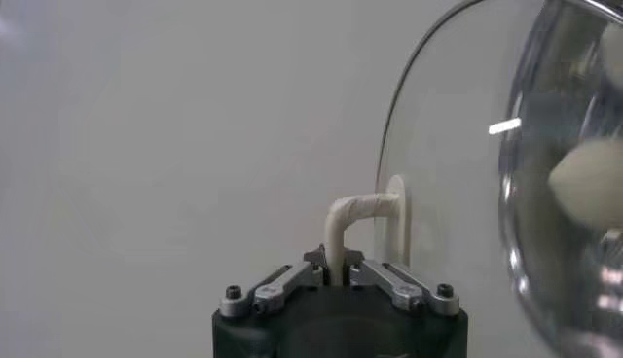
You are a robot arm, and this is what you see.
Operator: What's the z-distance of the spot at pixel (215, 286) from the camera? (in centimetres)
Robot: 55.0 cm
Operator: Depth of the spot at pixel (178, 228) from the viewer? (in centimetres)
Robot: 56.2 cm
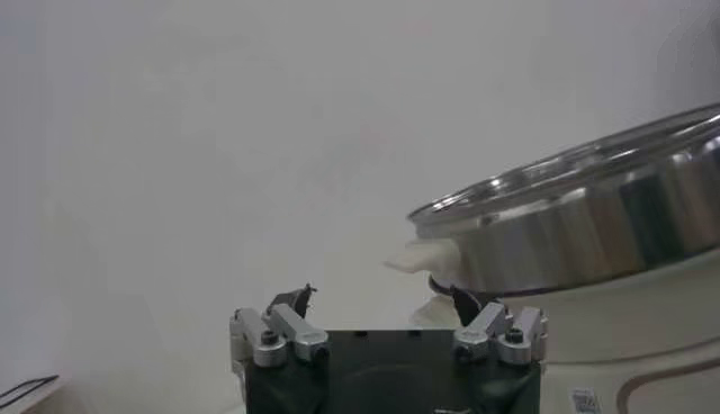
Operator: What's the z-distance of the steamer @ (586, 226) from the camera? (in centimetres)
Robot: 22.6 cm
Operator: Depth of the spot at pixel (37, 21) from the viewer? (in centimetres)
Robot: 59.8 cm
